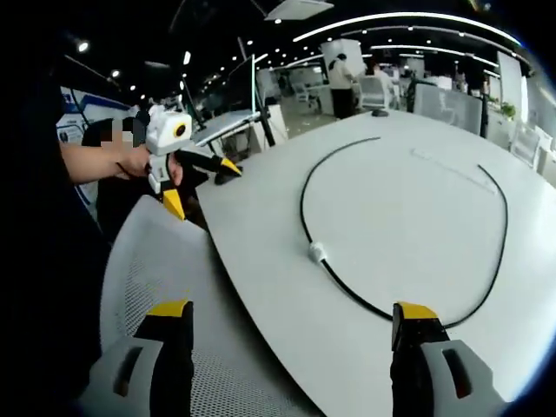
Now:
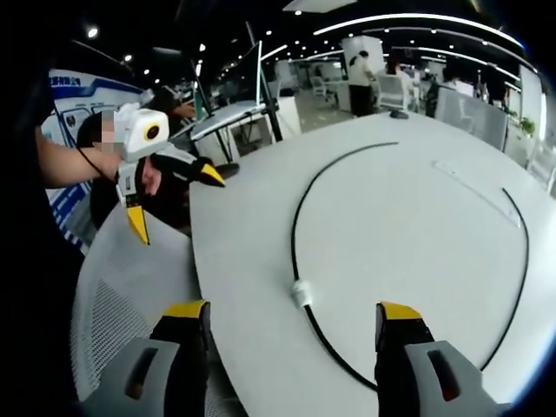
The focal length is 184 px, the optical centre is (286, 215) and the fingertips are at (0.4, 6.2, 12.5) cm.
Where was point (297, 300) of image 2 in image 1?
[314, 257]
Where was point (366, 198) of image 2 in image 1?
[358, 181]
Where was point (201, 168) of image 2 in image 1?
[221, 161]
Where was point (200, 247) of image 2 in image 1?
[218, 232]
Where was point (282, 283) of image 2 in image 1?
[298, 248]
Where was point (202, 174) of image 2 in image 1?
[222, 166]
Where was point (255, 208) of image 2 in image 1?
[265, 197]
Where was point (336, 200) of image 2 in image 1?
[333, 185]
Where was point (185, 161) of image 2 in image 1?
[206, 155]
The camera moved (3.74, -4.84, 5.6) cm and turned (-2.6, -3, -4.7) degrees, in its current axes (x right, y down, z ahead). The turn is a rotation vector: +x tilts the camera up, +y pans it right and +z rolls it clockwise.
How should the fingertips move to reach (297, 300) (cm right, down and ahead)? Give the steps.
Match in image 1: (314, 257)
Lens distortion: too large to triangulate
Estimated depth ≈ 20.1 cm
Right of the camera ≈ 1.3 cm
Down from the camera ≈ 9.9 cm
From the fingertips = (right, down, depth) − fingertips = (1.3, 9.9, 20.1) − (0.4, 6.2, 12.5) = (0.9, 3.7, 7.6) cm
Would closing now pinch that exact spot? no
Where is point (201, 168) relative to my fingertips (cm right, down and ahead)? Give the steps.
Match in image 1: (221, 161)
Lens distortion: small
Corrected for the turn = (221, 161) rotated by (2.6, 3, 4.7) degrees = (236, 148)
Shift in x = 236 − 201 = 35 px
Pixels from centre = 236 − 286 = -50 px
Depth = (focal length × move right − pixels from centre × move ahead) ÷ shift = (184 × 3.74 − (-50) × 5.6) ÷ 35 = (688.16 − (-280)) ÷ 35 = 968.16 ÷ 35 = 27.7 cm
Right of the camera ≈ -14.0 cm
Down from the camera ≈ -8.0 cm
From the fingertips = (right, down, depth) − fingertips = (-14.0, -8.0, 27.7) − (0.4, 6.2, 12.5) = (-14.4, -14.2, 15.2) cm
Would closing now pinch that exact spot? no
